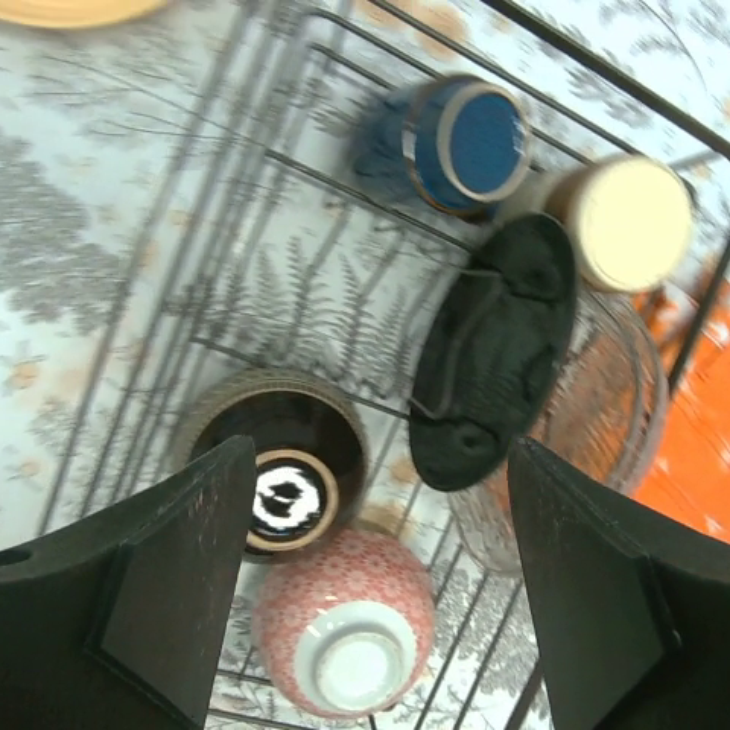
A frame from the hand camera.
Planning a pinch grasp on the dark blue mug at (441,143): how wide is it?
That'd be about 55 millimetres.
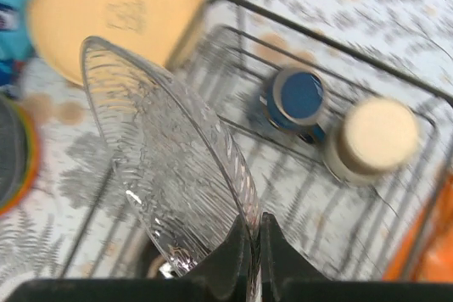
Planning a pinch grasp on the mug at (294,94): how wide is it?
That'd be about 57 millimetres.
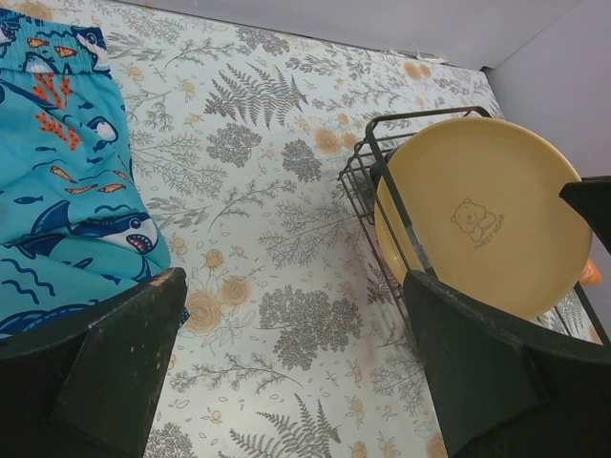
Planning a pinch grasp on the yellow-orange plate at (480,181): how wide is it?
That'd be about 140 millimetres.
